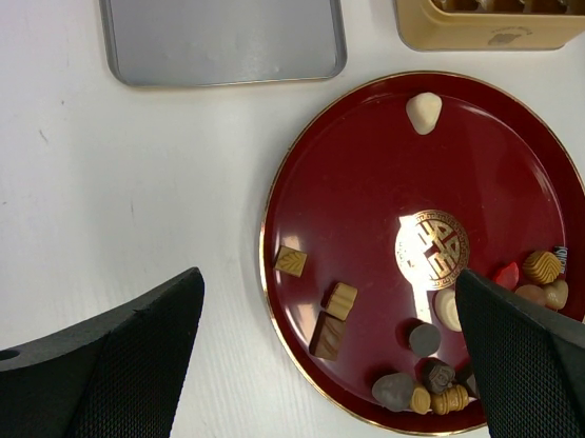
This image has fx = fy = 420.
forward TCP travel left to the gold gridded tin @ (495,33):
27 centimeters
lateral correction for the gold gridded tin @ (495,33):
14 centimeters to the right
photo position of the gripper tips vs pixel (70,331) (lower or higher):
higher
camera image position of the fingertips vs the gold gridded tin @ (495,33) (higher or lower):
lower
